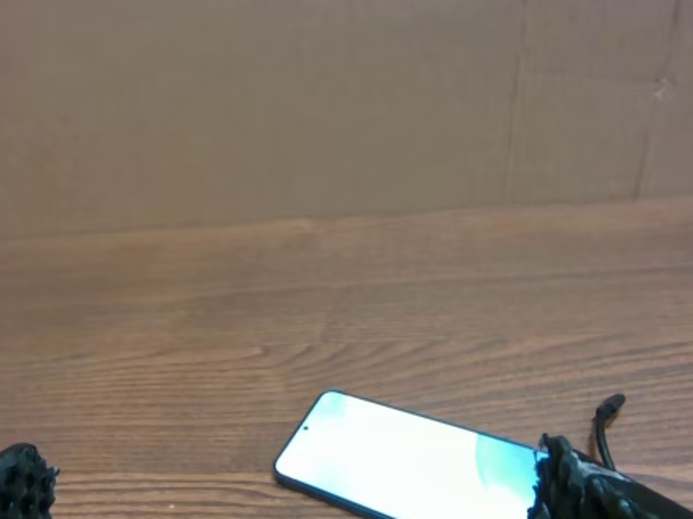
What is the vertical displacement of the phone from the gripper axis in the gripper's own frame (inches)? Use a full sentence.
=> In the gripper frame, the vertical correction needed to align with the phone is 5.6 in down.
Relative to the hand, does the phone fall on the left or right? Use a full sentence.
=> The side of the gripper that the phone is on is the right.
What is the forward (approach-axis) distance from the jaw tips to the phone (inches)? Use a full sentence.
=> The gripper's remaining advance to be level with the phone is 5.4 in.
